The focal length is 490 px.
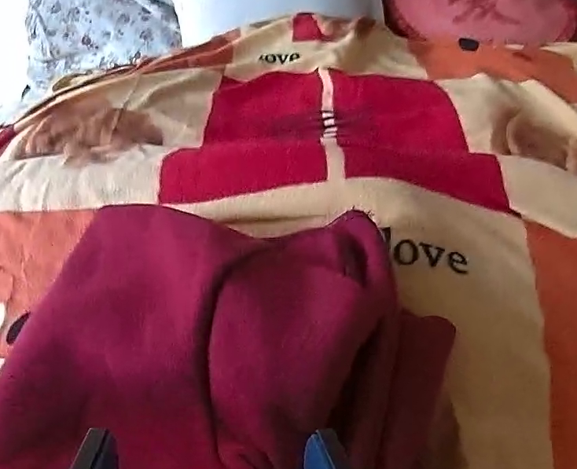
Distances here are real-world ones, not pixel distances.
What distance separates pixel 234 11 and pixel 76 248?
68.2 centimetres

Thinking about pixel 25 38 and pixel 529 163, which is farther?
pixel 25 38

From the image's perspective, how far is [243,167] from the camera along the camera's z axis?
35.2cm

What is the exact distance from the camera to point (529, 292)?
27.4cm

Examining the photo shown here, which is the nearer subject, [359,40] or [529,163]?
[529,163]

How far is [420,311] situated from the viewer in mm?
257

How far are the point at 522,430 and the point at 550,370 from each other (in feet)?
0.146

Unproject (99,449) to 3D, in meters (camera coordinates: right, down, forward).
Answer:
(-0.041, 0.047, 0.094)

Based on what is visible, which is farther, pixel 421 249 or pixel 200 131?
pixel 200 131

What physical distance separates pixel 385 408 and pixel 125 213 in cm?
19.2

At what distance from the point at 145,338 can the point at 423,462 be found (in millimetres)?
140

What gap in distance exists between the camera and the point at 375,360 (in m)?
0.193

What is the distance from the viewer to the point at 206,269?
22.2 cm

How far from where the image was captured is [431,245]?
28.8 cm

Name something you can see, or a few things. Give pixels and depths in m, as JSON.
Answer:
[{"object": "garment", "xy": [200, 360], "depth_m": 0.192}]

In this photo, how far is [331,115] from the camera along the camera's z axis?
49.3 centimetres

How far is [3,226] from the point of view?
15.58 inches

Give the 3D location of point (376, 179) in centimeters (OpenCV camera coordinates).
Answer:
(5.8, -3.7, 31.7)
